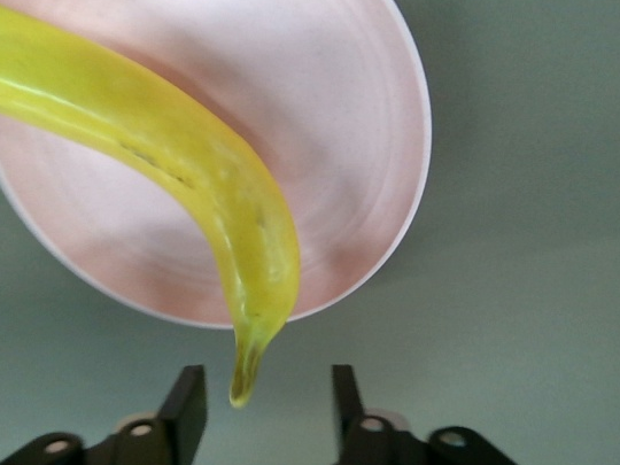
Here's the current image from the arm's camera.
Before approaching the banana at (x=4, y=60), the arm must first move 0.091 meters left and 0.118 meters up.
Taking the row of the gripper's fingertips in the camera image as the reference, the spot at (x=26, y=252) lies above it.
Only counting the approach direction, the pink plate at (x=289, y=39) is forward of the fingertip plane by 0.036 meters.
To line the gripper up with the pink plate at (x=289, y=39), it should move 0.008 meters right and 0.134 meters up.
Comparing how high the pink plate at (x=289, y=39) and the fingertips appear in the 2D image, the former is higher.
